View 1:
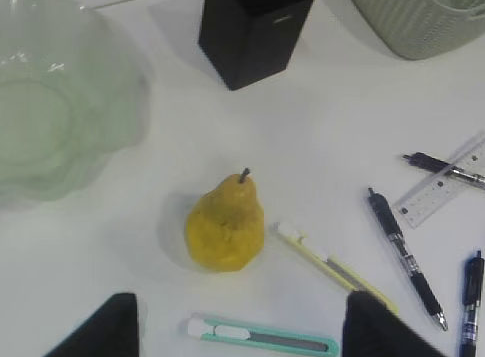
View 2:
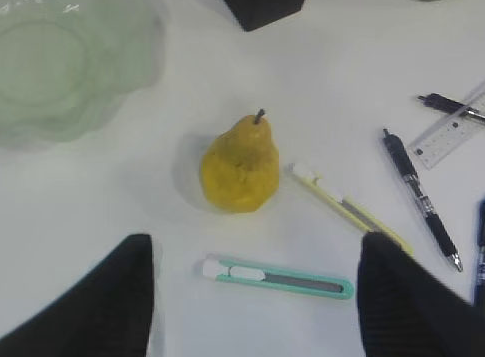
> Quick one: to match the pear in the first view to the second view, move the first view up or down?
up
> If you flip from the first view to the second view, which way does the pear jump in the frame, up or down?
up
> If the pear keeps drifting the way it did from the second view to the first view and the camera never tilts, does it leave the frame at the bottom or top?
bottom
